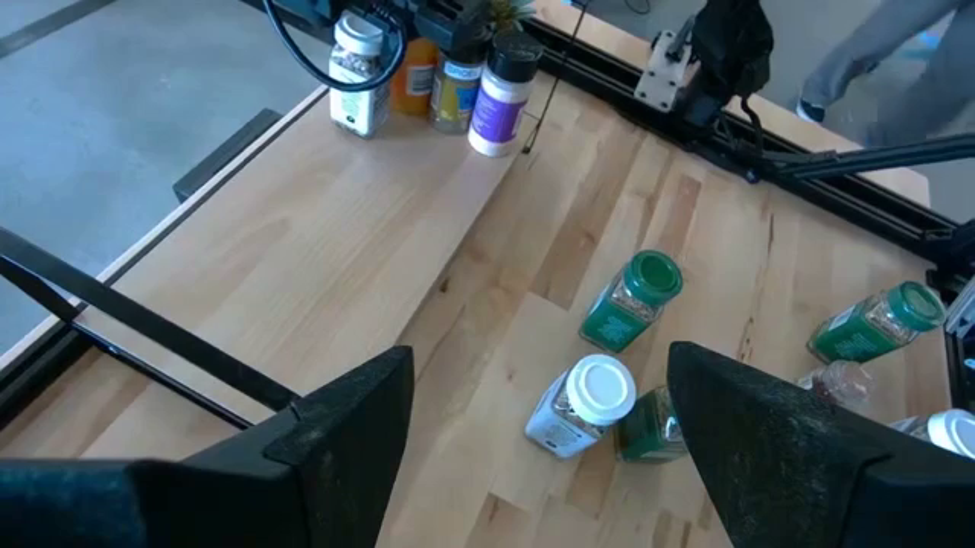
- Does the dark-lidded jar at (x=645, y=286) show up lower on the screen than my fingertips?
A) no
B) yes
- A) no
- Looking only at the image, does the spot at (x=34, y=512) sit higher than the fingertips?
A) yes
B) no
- B) no
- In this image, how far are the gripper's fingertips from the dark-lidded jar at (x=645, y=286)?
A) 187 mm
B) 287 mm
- B) 287 mm
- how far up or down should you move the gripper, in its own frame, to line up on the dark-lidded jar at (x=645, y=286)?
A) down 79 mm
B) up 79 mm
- A) down 79 mm
